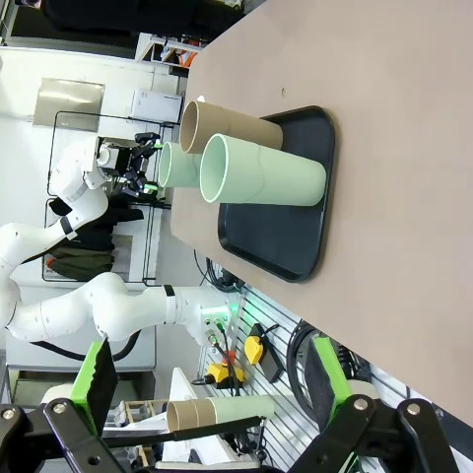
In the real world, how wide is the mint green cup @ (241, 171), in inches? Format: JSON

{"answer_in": 2.9}

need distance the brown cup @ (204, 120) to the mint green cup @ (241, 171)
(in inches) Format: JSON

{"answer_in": 5.7}

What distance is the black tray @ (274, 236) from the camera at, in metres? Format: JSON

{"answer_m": 0.594}

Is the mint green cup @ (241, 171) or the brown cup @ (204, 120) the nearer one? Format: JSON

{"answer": "mint green cup"}

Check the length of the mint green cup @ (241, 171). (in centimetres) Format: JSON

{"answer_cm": 17.3}

